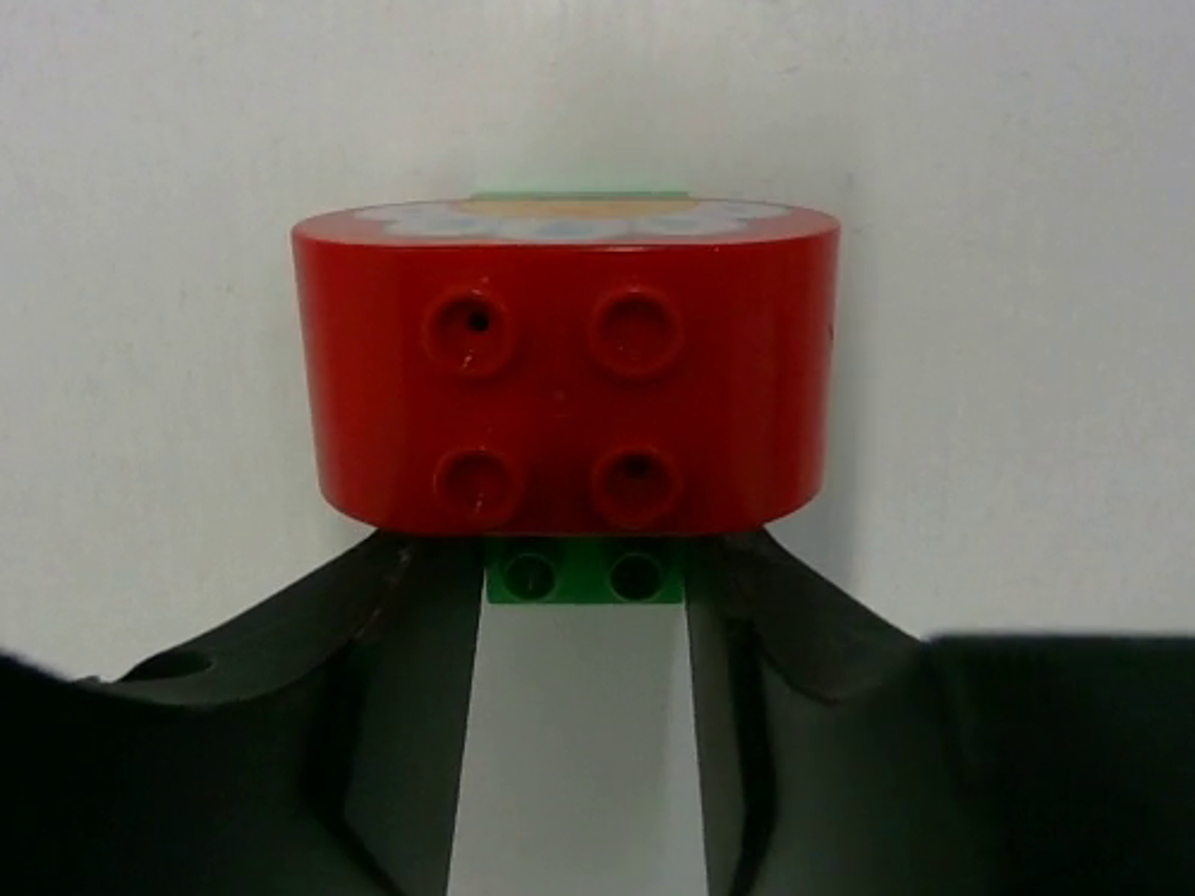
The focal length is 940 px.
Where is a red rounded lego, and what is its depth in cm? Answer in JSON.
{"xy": [578, 365], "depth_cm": 9.8}
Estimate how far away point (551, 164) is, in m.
0.137
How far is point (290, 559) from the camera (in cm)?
15.7
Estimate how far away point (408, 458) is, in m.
0.102
